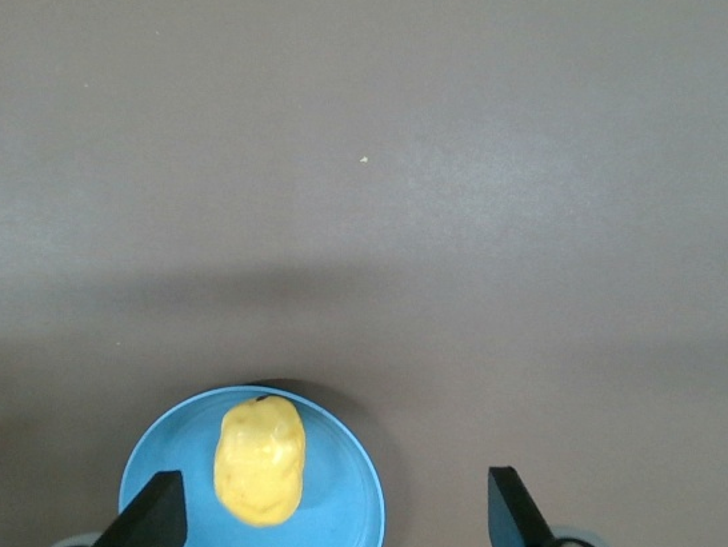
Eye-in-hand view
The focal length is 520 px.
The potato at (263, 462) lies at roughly 0.335 metres from the camera.
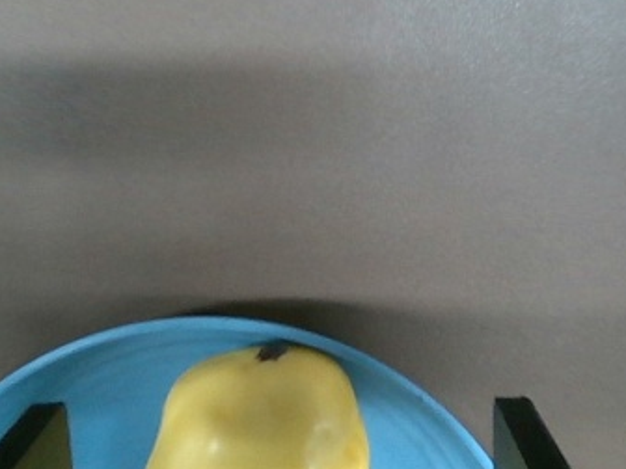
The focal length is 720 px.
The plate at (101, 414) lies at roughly 0.231 metres from the camera.
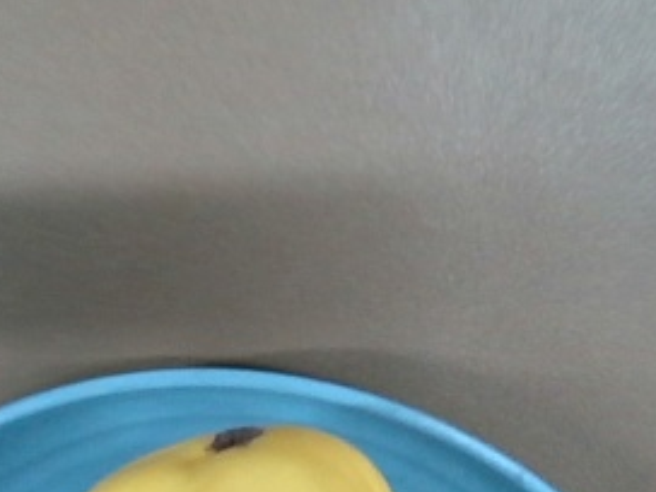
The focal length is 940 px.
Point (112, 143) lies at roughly 0.185 metres from the camera.
